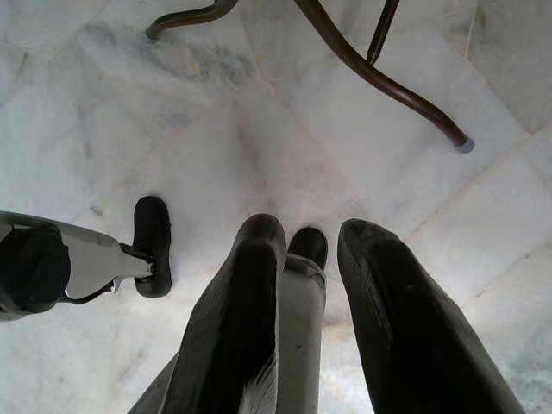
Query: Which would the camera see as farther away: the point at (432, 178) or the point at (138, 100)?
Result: point at (138, 100)
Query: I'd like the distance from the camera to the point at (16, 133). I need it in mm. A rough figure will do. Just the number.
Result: 761
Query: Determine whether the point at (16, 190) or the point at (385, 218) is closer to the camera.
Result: point at (385, 218)
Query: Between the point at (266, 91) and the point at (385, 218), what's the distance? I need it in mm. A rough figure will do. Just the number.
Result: 325
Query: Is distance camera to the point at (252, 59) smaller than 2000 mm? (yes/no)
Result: Yes.
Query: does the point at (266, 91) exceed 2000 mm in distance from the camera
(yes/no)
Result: No.
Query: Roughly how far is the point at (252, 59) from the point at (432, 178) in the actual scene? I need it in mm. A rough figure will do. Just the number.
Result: 402
